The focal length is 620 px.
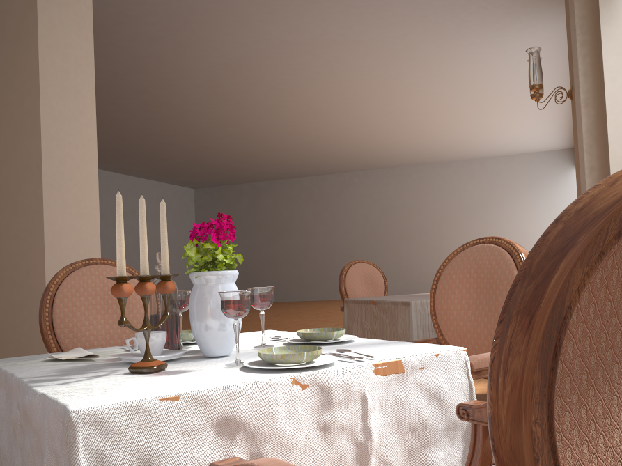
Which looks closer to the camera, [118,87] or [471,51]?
[471,51]

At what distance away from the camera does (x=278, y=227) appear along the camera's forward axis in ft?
66.6

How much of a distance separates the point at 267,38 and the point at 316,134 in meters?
5.84

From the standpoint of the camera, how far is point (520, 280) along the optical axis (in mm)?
509

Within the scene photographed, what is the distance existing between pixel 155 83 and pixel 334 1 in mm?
3856

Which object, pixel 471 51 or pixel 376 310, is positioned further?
pixel 471 51

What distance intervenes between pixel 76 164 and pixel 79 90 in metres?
0.67

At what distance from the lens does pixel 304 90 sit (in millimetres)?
10701

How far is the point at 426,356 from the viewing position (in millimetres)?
1176

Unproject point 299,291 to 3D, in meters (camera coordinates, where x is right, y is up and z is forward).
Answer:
(-0.38, -1.89, 19.94)

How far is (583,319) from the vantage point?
53cm

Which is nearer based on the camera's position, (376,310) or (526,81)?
(376,310)

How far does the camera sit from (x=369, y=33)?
8.29 meters

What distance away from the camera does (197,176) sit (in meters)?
19.0

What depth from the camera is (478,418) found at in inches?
41.0

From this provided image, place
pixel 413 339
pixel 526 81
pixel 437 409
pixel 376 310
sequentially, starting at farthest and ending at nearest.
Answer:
pixel 526 81, pixel 376 310, pixel 413 339, pixel 437 409

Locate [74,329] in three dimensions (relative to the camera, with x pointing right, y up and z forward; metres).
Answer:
(-0.76, -0.31, 1.98)

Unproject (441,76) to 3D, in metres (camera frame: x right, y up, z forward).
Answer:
(2.16, 2.58, 10.23)

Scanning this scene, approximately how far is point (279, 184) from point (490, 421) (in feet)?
65.5

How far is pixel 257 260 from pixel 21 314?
15519 millimetres

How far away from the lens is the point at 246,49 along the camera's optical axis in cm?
867

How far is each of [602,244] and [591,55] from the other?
12.3ft

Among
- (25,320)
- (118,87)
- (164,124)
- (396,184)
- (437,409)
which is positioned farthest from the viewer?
(396,184)
